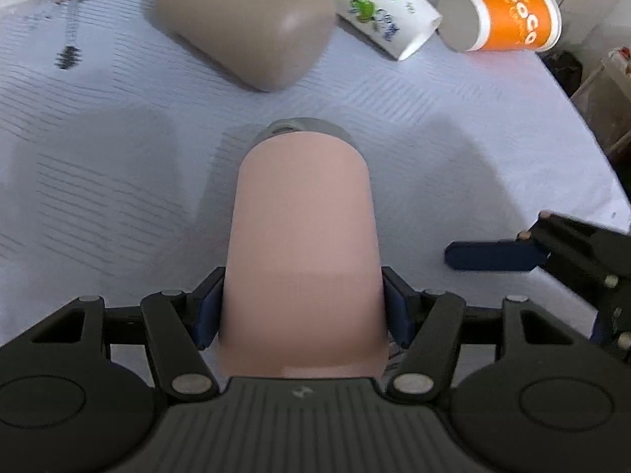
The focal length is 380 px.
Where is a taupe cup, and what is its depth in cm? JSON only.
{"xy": [245, 11], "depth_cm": 19.6}
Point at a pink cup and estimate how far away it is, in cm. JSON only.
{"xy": [303, 239], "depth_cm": 12.5}
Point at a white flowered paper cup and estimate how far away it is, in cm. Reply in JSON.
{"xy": [381, 1], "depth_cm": 25.8}
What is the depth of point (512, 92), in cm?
32.3
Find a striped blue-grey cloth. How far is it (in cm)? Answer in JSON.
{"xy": [93, 158], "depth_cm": 19.8}
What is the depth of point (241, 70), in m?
0.220
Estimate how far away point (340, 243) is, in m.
0.126
